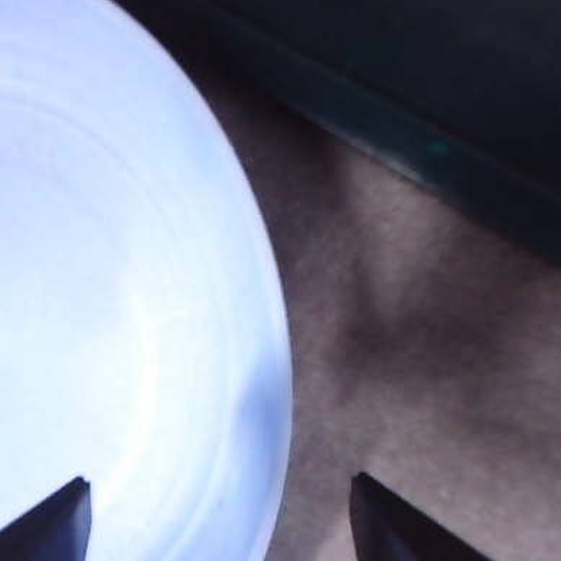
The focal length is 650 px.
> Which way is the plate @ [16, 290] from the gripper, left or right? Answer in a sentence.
To bring the tool in line with the plate @ [16, 290], nudge it left.
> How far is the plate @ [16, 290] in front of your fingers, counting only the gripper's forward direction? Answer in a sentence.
Counting only the direction the gripper points, the plate @ [16, 290] is ahead of the jaw tips by 62 millimeters.
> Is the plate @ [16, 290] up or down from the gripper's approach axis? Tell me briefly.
Go up.
